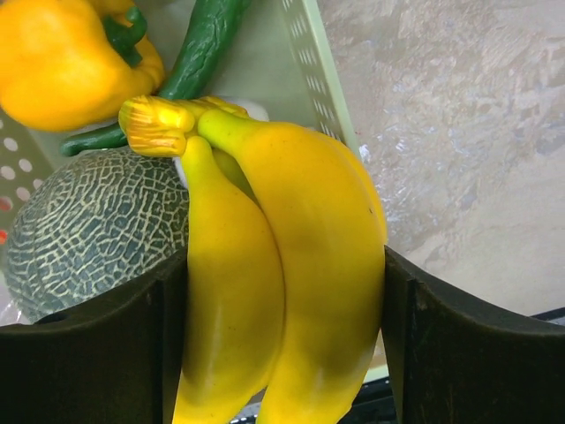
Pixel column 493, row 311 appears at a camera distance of 80 millimeters.
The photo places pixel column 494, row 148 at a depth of 261 millimeters.
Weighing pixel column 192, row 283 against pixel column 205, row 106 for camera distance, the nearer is pixel column 192, row 283.
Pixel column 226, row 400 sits 108 millimeters from the camera.
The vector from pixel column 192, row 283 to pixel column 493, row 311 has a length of 86 millimeters.
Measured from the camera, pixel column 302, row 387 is 112 millimeters away.
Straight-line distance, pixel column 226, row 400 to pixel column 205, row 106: 114 millimeters.
